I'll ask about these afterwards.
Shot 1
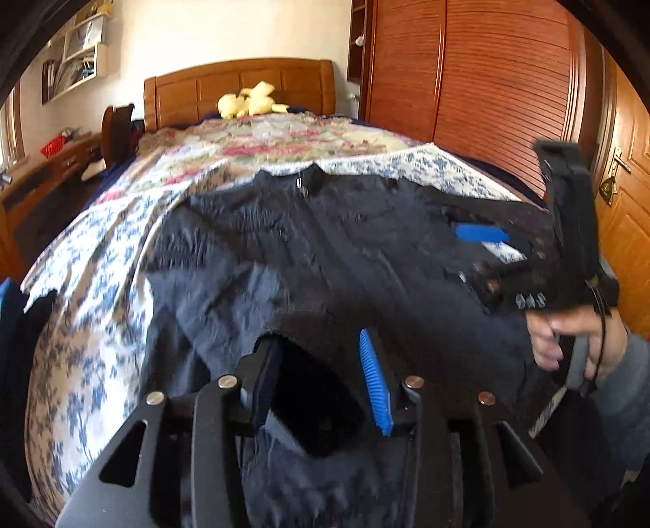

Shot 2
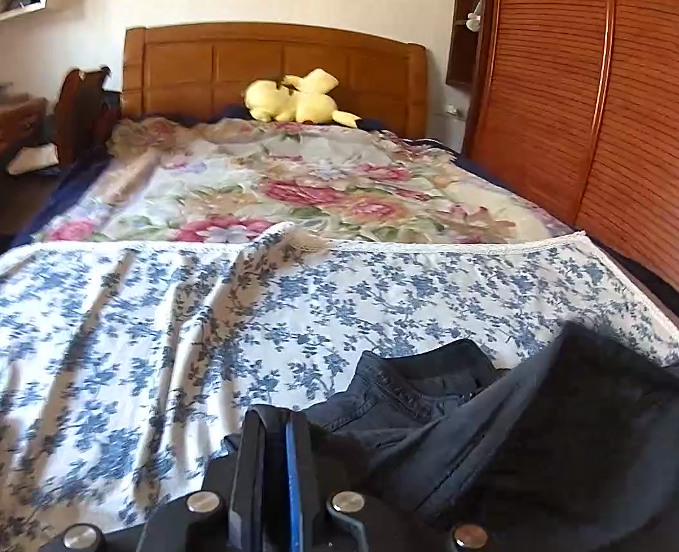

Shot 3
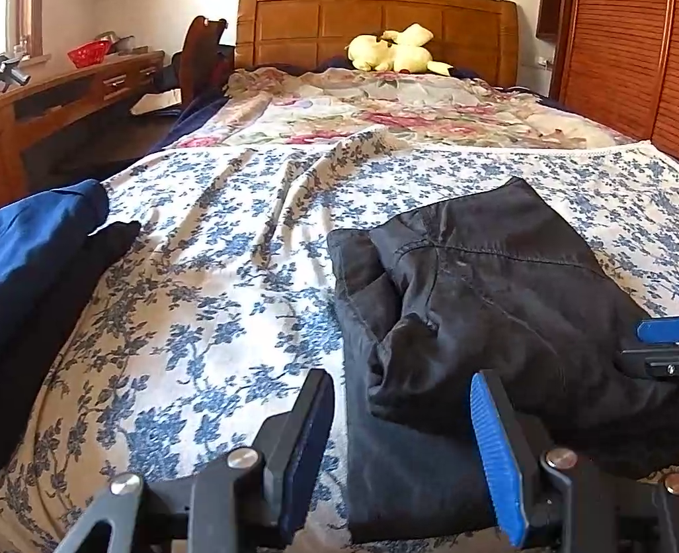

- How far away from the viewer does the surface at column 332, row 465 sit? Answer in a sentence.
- The range from the camera to the surface at column 332, row 465 is 229 millimetres.
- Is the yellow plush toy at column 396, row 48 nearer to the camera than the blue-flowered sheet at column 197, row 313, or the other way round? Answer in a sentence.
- Of the yellow plush toy at column 396, row 48 and the blue-flowered sheet at column 197, row 313, the one nearer the lens is the blue-flowered sheet.
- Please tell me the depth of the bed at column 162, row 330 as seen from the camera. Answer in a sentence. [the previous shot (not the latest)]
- The bed at column 162, row 330 appears at a camera distance of 462 millimetres.
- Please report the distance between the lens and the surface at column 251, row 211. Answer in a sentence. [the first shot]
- Along the camera's viewing axis, the surface at column 251, row 211 is 463 millimetres out.
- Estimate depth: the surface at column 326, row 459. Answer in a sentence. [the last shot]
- Along the camera's viewing axis, the surface at column 326, row 459 is 232 millimetres out.
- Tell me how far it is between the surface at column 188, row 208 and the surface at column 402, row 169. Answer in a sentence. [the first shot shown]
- The Euclidean distance from the surface at column 188, row 208 to the surface at column 402, row 169 measures 619 millimetres.
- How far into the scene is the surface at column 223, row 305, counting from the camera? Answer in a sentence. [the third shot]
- The distance from the camera to the surface at column 223, row 305 is 391 millimetres.
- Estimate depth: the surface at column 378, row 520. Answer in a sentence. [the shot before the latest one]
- The estimated depth of the surface at column 378, row 520 from the camera is 67 millimetres.
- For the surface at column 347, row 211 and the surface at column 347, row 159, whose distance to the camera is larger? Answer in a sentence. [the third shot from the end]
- Seen from the camera, of the surface at column 347, row 211 and the surface at column 347, row 159 the further one is the surface at column 347, row 159.
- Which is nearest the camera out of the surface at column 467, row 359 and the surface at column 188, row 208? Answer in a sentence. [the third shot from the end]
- Of the surface at column 467, row 359 and the surface at column 188, row 208, the one in front from the camera's view is the surface at column 467, row 359.
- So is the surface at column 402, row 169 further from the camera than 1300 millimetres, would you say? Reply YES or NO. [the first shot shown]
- NO
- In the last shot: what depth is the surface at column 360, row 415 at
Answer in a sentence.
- As far as I can tell, the surface at column 360, row 415 is 232 millimetres from the camera.
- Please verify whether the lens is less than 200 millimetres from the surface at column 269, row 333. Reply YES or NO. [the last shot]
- NO
